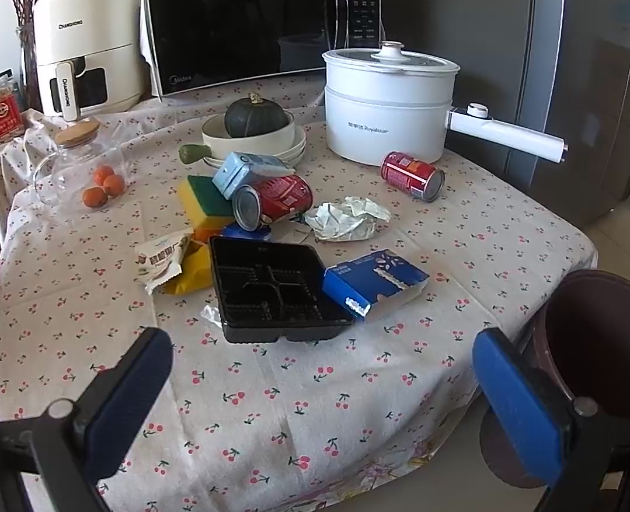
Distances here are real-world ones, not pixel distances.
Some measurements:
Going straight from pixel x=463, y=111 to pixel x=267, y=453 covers 54.6 cm.
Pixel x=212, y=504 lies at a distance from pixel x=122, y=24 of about 75.7 cm.
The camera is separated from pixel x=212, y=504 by 22.1 cm.
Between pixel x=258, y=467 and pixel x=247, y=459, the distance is 1.1 cm.
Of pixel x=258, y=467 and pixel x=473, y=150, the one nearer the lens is pixel x=258, y=467.
